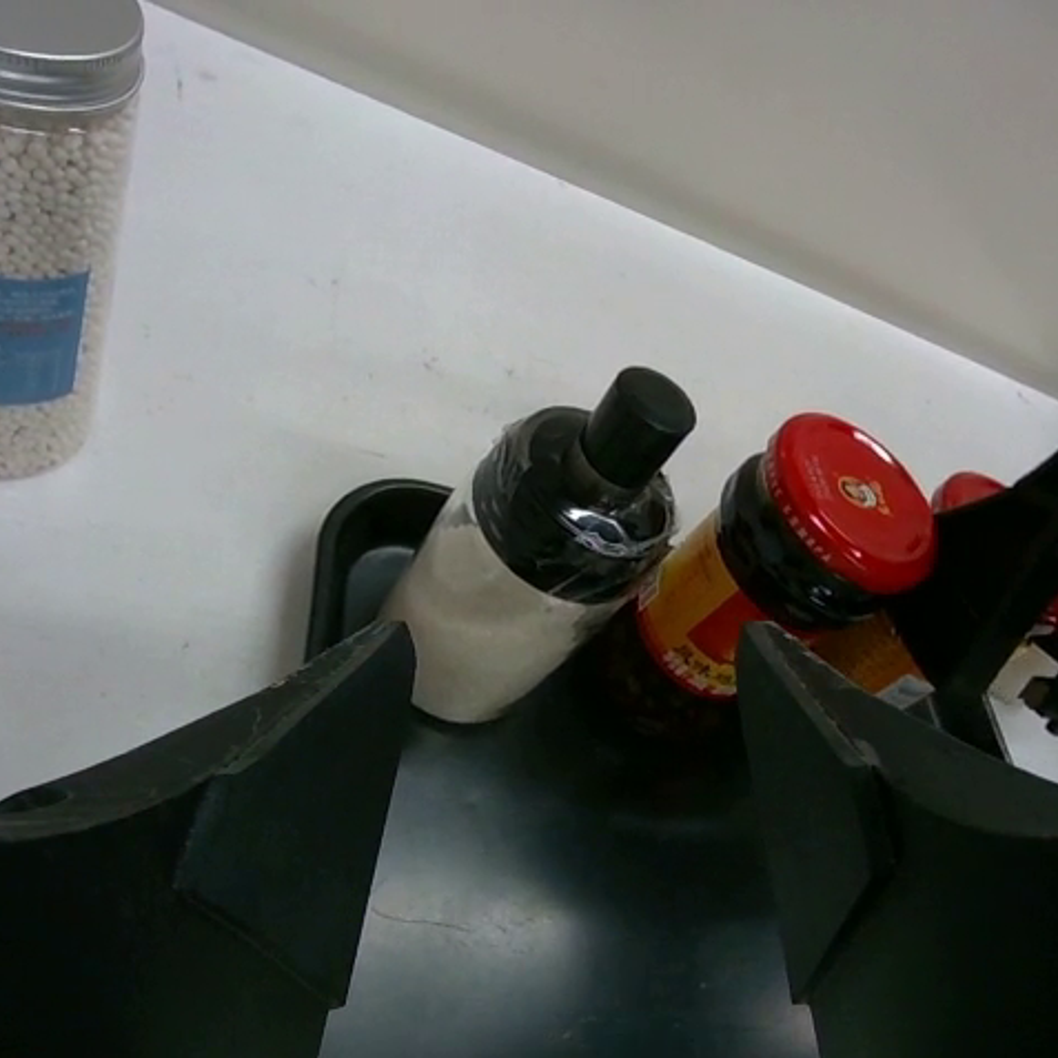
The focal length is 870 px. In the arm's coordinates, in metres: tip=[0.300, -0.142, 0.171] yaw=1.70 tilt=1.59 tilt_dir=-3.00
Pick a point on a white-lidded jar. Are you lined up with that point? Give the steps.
White-lidded jar: at (21, 87)
Where the gripper would land, going straight down: (310, 907)
Offset right in the image ≈ -0.126 m
Offset up in the image ≈ 0.108 m
Image right, in the arm's axes = (cos(yaw), sin(yaw)) = (cos(1.70), sin(1.70)) = (-0.129, 0.992)
Image up, in the arm's axes = (-sin(yaw), cos(yaw)) = (-0.992, -0.129)
Move = offset right * image right + offset up * image up = -0.126 * (-0.129, 0.992) + 0.108 * (-0.992, -0.129) = (-0.091, -0.139) m
New position = tip + move = (0.300, -0.142) + (-0.091, -0.139) = (0.209, -0.281) m
Distance to move = sqrt((-0.091)^2 + (-0.139)^2) = 0.166 m
Lined up (within 0.02 m)? 0.166 >= 0.02, so no
